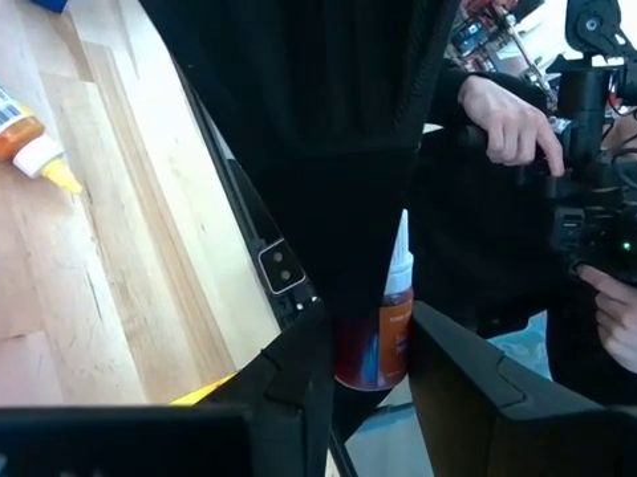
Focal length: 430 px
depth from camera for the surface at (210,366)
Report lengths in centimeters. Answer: 33 cm
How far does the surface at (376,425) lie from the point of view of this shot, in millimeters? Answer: 921 mm
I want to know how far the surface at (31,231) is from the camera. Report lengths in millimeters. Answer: 281 mm
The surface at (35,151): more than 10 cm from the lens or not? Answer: yes
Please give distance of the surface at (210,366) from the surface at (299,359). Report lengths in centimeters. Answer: 28 cm
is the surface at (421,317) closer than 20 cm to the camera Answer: yes
